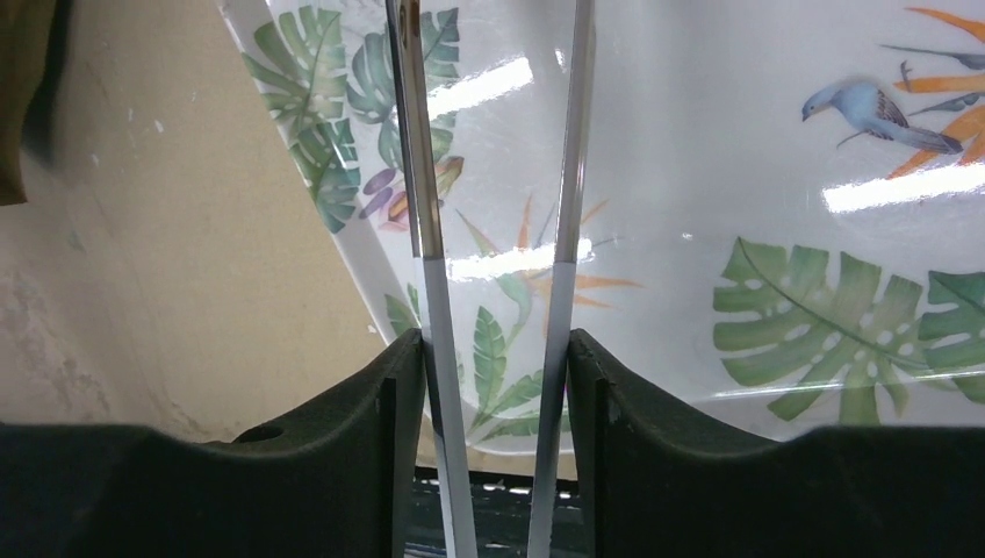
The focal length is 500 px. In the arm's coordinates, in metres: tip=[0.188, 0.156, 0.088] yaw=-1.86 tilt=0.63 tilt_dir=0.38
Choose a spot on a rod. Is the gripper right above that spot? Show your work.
Rod: pixel (432, 252)
Where the gripper would land: (569, 259)
Gap right in the image: about -0.015 m
Gap up in the image: about 0.028 m
Image right, in the arm's axes = (cos(yaw), sin(yaw)) = (cos(-1.86), sin(-1.86)) = (-0.285, -0.958)
Image up, in the arm's axes = (-sin(yaw), cos(yaw)) = (0.958, -0.285)
Move = gap right * image right + gap up * image up = -0.015 * (-0.285, -0.958) + 0.028 * (0.958, -0.285) = (0.031, 0.006) m
New position = tip + move = (0.188, 0.156) + (0.031, 0.006) = (0.219, 0.162) m
Length of the move = sqrt(0.031^2 + 0.006^2) = 0.032 m
Lined up (within 0.02 m)? 0.032 >= 0.02, so no
